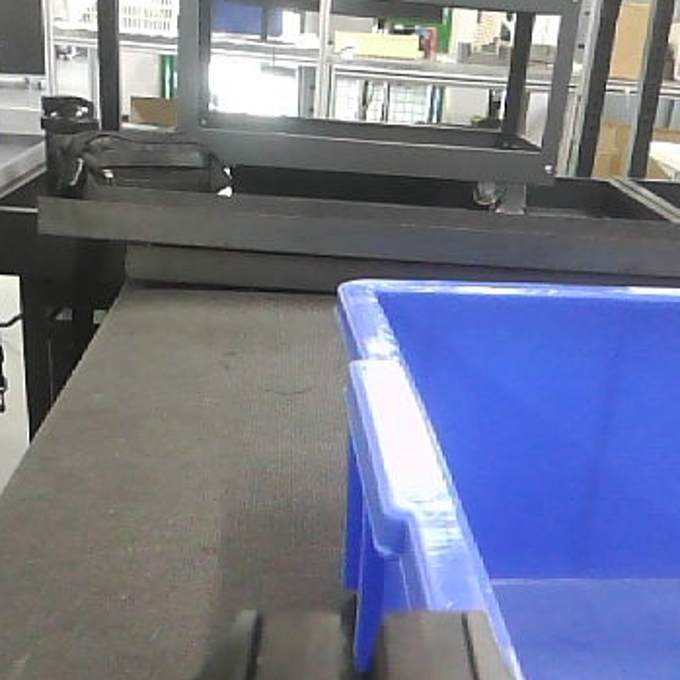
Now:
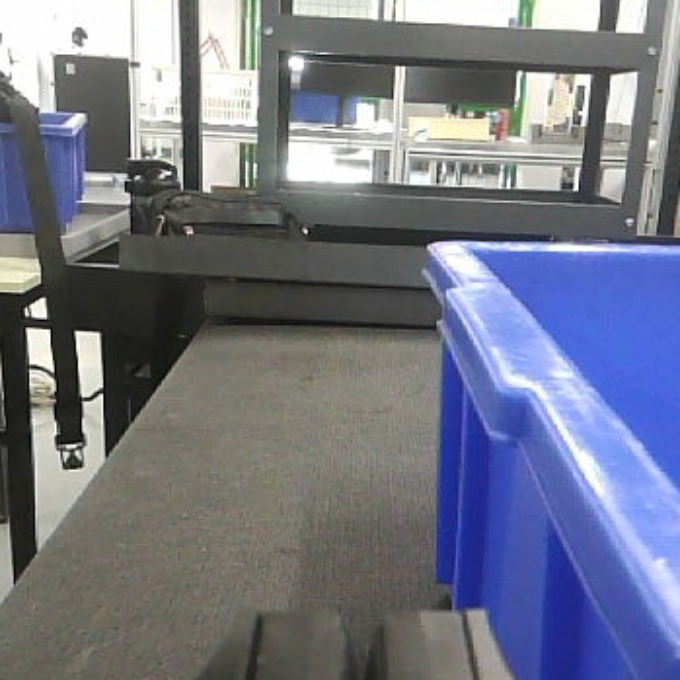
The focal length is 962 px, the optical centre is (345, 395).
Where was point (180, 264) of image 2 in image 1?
[100, 227]
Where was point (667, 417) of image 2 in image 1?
[555, 438]
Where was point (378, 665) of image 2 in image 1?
on the gripper
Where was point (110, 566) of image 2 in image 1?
[40, 567]
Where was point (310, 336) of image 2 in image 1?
[233, 301]
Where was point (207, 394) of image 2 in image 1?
[131, 370]
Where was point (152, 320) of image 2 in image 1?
[73, 266]
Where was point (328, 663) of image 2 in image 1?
on the gripper
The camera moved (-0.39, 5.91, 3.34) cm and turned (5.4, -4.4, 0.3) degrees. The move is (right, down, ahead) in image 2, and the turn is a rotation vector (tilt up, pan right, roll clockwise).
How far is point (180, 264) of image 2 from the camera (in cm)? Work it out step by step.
Match in image 1: (100, 227)
Lens distortion: small
Corrected for the turn = (100, 227) rotated by (-5.4, 4.4, -0.3) degrees = (179, 322)
Shift in y = 322 - 264 = 58 px
Pixels from centre = 322 - 395 = -73 px
Depth = (focal length * move down - pixels from centre * move ahead) / shift = (962 * 5.91 - (-73) * 3.34) / 58 = (5685.42 - (-243.82)) / 58 = 5929.24 / 58 = 102.2 cm
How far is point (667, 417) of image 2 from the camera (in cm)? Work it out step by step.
Match in image 1: (555, 438)
Lens distortion: small
Corrected for the turn = (555, 438) rotated by (-5.4, 4.4, -0.3) degrees = (637, 530)
Shift in y = 530 - 417 = 113 px
Pixels from centre = 530 - 395 = 135 px
Depth = (focal length * move down - pixels from centre * move ahead) / shift = (962 * 5.91 - 135 * 3.34) / 113 = (5685.42 - 450.9) / 113 = 5234.52 / 113 = 46.3 cm
